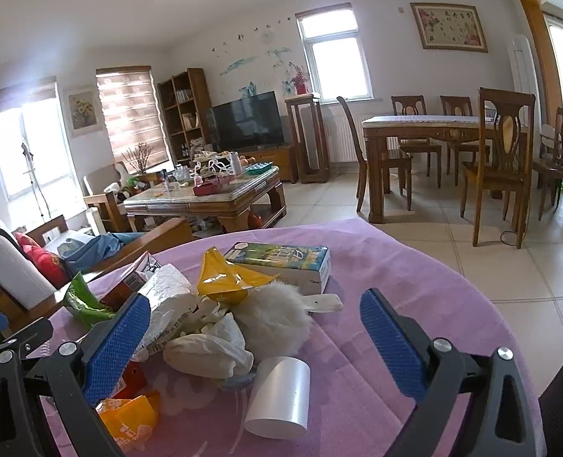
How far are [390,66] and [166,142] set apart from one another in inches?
142.98

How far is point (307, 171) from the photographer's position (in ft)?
10.72

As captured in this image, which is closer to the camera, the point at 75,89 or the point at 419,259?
the point at 419,259

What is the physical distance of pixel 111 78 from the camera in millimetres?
2807

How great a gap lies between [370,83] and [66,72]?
4047 mm

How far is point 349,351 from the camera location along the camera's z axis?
193 millimetres

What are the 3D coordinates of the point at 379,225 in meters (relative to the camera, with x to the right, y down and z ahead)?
(0.747, -0.022, 1.877)

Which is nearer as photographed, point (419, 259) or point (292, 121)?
point (419, 259)

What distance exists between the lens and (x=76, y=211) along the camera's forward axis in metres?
2.63

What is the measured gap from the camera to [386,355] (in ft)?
0.27

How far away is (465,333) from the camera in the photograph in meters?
0.17

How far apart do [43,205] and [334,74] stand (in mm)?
4068

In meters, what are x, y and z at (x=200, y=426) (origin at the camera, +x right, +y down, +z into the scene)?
(-0.055, 0.146, 0.142)

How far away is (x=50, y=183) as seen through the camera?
2249 mm

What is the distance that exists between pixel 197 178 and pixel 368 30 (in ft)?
8.92

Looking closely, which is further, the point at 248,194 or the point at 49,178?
the point at 49,178

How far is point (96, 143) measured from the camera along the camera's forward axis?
110.07 inches
